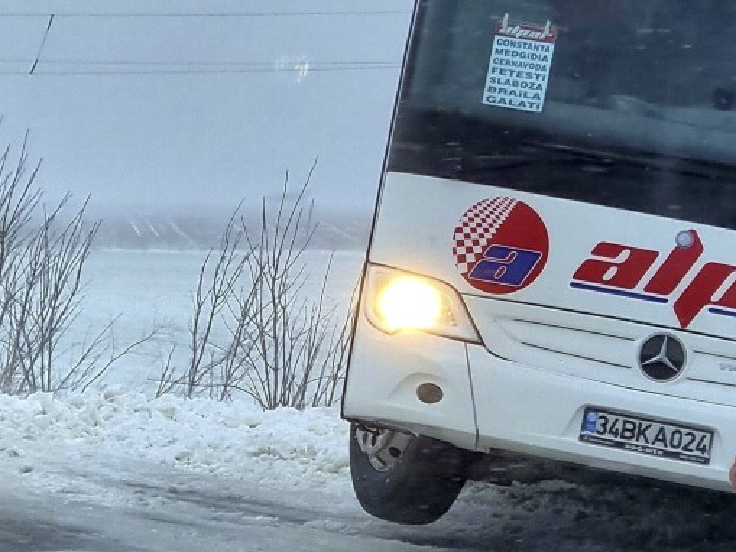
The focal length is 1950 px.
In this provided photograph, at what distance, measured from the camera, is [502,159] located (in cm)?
818

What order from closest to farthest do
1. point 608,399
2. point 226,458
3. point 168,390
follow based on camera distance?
point 608,399 → point 226,458 → point 168,390

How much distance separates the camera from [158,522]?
1015cm

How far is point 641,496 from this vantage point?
11254 mm

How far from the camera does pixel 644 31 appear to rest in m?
8.17

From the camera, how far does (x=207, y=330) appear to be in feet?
62.0

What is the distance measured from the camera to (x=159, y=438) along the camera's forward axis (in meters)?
13.9

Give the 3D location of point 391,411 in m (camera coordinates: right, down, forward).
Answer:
(0.10, 0.57, 8.26)

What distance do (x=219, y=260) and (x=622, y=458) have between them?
10848 millimetres

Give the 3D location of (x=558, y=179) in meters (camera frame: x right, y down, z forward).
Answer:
(0.80, -0.40, 8.14)

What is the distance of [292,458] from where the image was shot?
42.5ft

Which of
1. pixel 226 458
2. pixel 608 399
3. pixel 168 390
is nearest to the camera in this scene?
pixel 608 399

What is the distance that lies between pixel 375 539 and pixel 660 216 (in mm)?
2497

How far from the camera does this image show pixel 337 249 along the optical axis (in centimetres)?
1736

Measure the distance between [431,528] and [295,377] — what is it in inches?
310

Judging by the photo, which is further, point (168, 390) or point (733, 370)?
point (168, 390)

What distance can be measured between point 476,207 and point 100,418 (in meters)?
7.08

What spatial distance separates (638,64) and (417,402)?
170 centimetres

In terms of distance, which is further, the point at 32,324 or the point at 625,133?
the point at 32,324

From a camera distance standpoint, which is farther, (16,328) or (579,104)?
(16,328)

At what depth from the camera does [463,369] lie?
8.16 m

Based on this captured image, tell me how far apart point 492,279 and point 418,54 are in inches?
40.1

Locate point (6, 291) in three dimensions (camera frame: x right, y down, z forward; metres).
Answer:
(-3.89, 0.16, 21.00)
